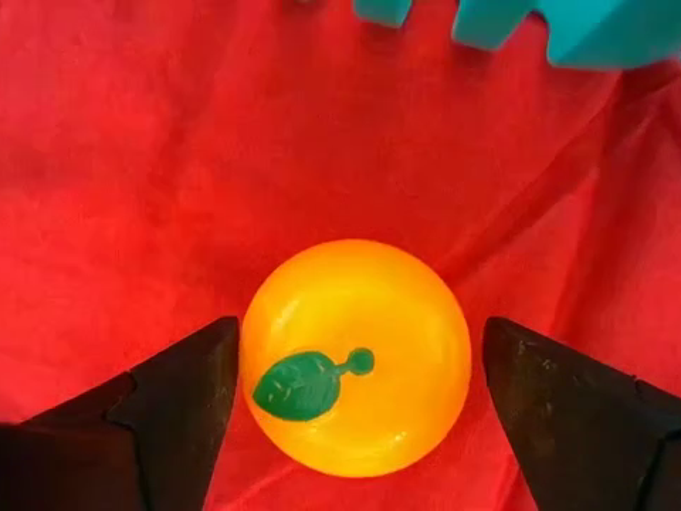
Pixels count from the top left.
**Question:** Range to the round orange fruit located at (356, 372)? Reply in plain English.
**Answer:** From the lens, the round orange fruit located at (356, 372) is about 95 mm away.

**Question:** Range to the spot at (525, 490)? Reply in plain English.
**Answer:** From the lens, the spot at (525, 490) is about 126 mm away.

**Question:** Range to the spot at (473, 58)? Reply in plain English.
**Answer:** From the lens, the spot at (473, 58) is about 132 mm away.

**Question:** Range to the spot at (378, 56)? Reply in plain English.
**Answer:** From the lens, the spot at (378, 56) is about 133 mm away.

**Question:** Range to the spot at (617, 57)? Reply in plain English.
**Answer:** From the lens, the spot at (617, 57) is about 112 mm away.

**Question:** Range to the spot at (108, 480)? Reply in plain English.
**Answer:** From the lens, the spot at (108, 480) is about 56 mm away.

